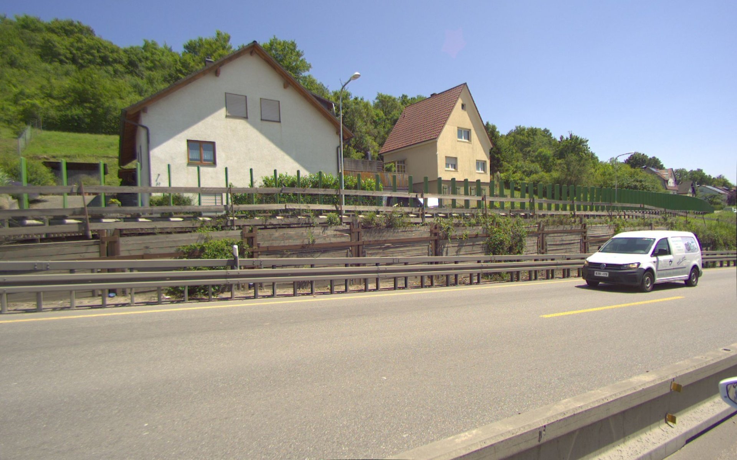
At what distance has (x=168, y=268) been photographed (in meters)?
8.06

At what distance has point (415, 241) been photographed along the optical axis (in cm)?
1241

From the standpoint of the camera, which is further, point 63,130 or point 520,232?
point 63,130

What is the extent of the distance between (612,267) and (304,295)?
9750mm

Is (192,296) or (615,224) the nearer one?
(192,296)

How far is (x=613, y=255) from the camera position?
40.0 feet

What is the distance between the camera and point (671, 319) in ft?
22.8

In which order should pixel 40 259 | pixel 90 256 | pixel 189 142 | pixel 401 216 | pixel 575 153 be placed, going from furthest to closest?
1. pixel 575 153
2. pixel 189 142
3. pixel 401 216
4. pixel 90 256
5. pixel 40 259

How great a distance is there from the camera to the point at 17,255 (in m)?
7.54

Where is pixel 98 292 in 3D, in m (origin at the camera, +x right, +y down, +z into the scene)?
(-5.39, 1.14, 7.47)

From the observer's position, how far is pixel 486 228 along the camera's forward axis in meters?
14.1

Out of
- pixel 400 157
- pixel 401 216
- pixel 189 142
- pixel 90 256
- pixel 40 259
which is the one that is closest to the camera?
pixel 40 259

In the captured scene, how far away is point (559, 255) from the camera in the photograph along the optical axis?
54.9 feet

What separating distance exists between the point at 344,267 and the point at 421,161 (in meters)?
25.6

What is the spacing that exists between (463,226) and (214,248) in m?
8.42

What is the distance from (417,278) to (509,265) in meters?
3.51

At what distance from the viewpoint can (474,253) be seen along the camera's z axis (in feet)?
41.7

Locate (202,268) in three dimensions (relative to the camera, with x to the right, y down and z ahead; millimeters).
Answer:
(-4025, 816, 9022)

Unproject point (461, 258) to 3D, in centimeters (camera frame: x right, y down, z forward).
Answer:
(325, 90, 1354)

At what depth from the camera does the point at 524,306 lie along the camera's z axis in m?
8.08

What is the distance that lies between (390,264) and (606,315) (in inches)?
211

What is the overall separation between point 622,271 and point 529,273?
341cm

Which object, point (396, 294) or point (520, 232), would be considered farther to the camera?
point (520, 232)
